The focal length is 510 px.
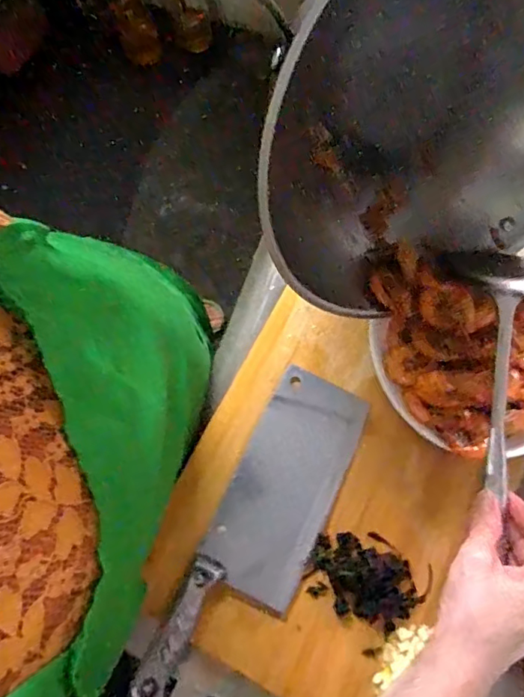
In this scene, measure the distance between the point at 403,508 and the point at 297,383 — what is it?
0.497 ft

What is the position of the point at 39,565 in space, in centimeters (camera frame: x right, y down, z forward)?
(-8.6, 8.2, 21.7)

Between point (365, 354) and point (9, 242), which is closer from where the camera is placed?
point (9, 242)

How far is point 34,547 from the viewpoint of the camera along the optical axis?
0.216 meters

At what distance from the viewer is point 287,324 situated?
0.512 metres

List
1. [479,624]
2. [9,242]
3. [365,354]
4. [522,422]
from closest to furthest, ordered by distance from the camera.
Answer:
[9,242] → [479,624] → [522,422] → [365,354]

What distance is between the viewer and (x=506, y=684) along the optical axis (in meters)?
0.471

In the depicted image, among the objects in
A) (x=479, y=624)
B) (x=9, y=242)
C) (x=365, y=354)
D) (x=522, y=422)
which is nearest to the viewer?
(x=9, y=242)

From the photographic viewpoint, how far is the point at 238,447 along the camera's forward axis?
499mm

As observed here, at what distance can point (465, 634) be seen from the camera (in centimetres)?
33.8

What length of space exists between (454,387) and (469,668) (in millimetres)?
207

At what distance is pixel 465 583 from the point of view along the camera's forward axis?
34.6 centimetres

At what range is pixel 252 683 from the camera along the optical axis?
48.9 centimetres

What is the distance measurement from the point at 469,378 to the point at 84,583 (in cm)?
35.0

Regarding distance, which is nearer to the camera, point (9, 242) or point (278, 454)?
point (9, 242)

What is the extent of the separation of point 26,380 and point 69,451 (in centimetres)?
3.6

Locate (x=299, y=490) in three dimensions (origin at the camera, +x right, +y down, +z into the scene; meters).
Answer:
(0.036, 0.125, 0.485)

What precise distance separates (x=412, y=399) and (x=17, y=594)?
35.2 cm

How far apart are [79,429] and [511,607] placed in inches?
11.15

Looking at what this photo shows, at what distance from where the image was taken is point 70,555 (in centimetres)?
22.6

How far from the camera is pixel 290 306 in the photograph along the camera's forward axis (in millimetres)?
509

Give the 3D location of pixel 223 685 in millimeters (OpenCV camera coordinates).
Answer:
(-31, 289, 496)

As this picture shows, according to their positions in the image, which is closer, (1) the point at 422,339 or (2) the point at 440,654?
(2) the point at 440,654
